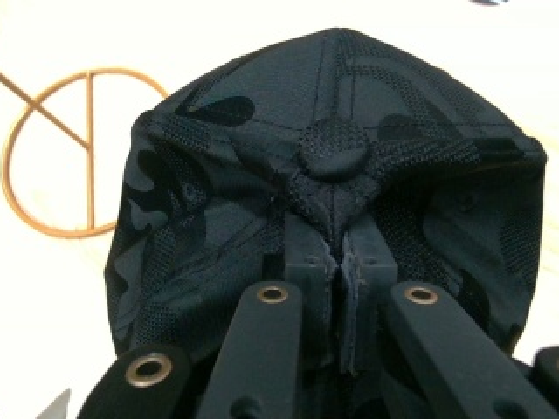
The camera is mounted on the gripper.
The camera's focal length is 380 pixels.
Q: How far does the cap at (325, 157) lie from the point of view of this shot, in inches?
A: 3.3 inches
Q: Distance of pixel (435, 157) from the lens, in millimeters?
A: 85 millimeters
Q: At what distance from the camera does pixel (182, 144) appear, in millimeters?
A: 96 millimeters
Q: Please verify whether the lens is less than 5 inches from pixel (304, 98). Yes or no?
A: Yes
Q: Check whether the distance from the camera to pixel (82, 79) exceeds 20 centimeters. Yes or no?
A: Yes
